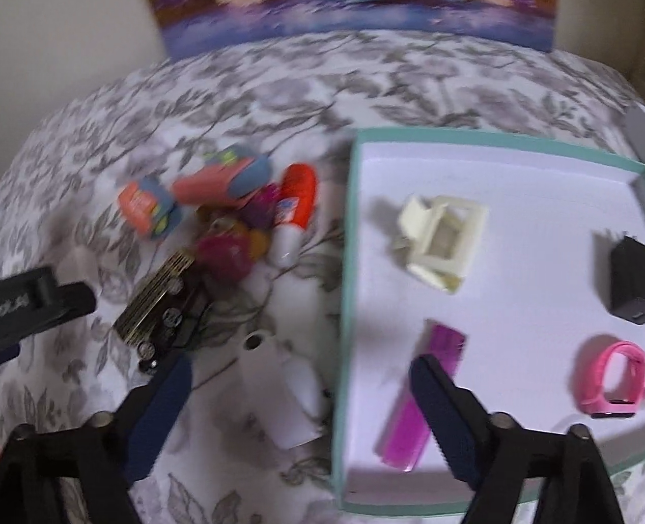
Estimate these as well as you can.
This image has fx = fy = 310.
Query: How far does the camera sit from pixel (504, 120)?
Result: 23 cm
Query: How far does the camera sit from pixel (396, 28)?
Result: 33 cm
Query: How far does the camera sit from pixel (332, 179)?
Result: 23 cm
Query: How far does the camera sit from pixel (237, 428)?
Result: 16 cm
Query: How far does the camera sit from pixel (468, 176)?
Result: 21 cm
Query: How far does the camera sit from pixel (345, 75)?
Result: 28 cm
